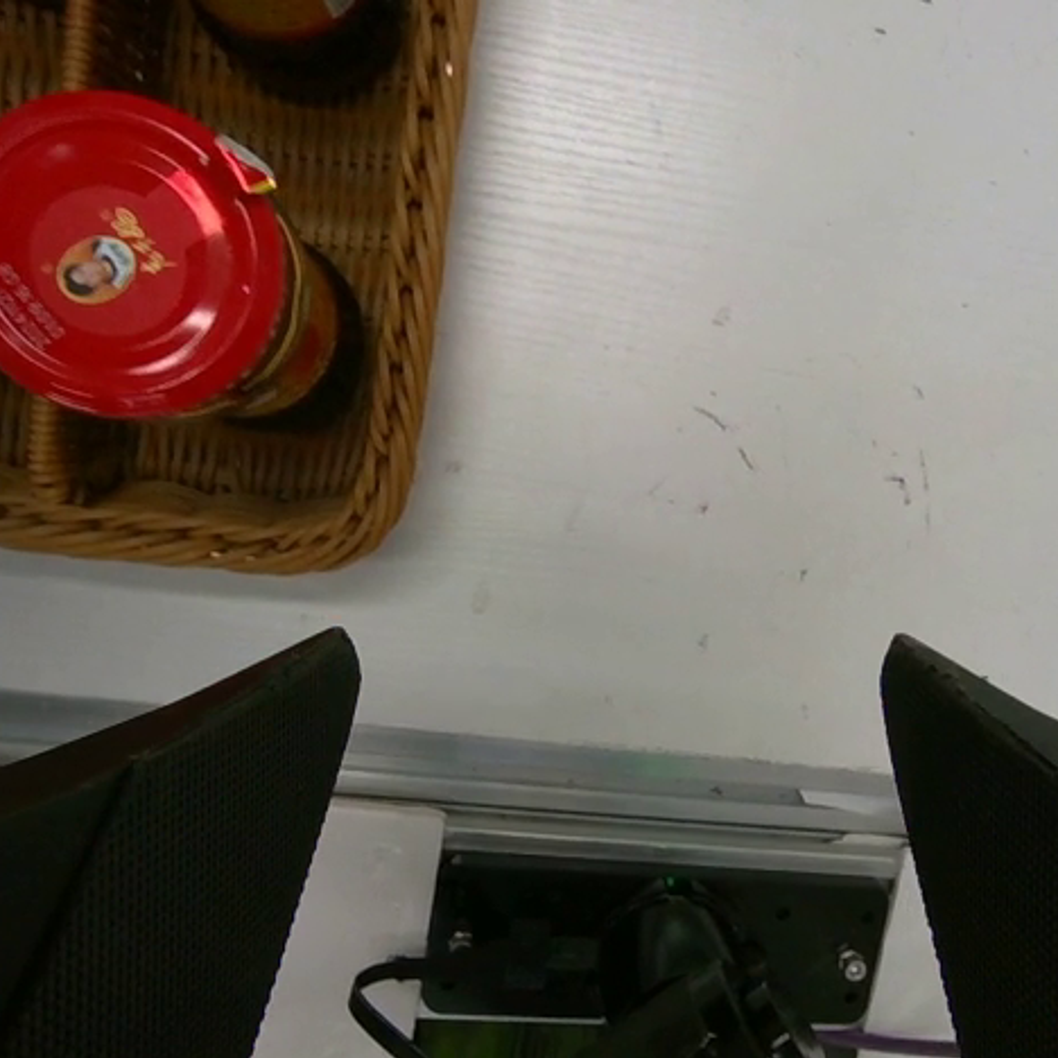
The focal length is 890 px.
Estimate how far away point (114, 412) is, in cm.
18.6
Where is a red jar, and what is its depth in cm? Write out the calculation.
Pixel: (123, 265)
Endpoints: (148, 100), (148, 417)
Apparent size = 417 - 100 = 317 px
Physical size ~ 6.4 cm
Depth = focal length * physical size / apparent size = 890 * 6.4 / 317 = 18.0 cm
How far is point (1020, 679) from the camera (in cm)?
39.8
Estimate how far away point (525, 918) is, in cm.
37.4
